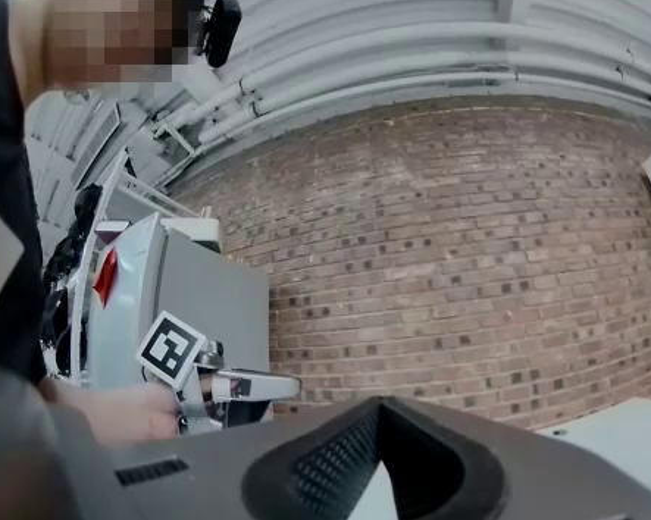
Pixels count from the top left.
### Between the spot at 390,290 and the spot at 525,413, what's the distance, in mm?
The 3D distance between the spot at 390,290 and the spot at 525,413 comes to 727 millimeters.

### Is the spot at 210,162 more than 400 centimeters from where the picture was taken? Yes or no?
No.

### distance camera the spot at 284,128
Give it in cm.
Relative to the camera, the spot at 284,128 sits at a depth of 152.3 centimeters.

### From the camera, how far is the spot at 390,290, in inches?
In this image, the depth of the spot at 390,290 is roughly 33.3 inches.

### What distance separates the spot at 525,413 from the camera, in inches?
Seen from the camera, the spot at 525,413 lies at a depth of 18.5 inches.

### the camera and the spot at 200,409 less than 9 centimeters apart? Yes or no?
No.

